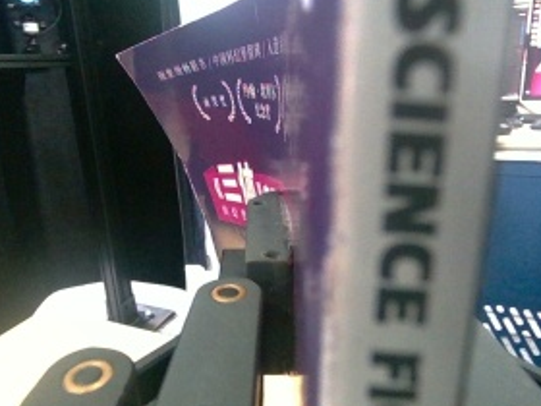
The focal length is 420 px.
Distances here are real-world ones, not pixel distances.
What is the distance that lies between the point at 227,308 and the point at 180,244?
159.4 centimetres

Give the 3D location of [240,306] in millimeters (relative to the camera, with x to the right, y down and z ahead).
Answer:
(-5, 17, 71)

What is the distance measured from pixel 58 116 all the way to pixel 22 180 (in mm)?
267

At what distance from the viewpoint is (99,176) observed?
1.548m

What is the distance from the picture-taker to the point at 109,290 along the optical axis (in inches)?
65.95

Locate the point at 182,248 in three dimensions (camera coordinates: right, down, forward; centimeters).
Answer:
(-34.1, 17.6, 162.5)

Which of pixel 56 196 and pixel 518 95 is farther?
pixel 518 95

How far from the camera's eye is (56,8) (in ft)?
4.521

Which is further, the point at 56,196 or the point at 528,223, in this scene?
the point at 56,196

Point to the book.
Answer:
(410, 190)

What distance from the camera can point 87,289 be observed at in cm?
172.3

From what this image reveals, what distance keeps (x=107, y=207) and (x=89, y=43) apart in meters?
0.592

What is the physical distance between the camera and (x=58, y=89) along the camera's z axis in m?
1.484

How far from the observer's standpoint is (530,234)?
36.3 cm

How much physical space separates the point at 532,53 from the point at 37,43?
5.924ft

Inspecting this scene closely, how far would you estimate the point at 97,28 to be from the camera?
4.738 feet

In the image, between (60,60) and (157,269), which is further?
(157,269)

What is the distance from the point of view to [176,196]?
1563 millimetres
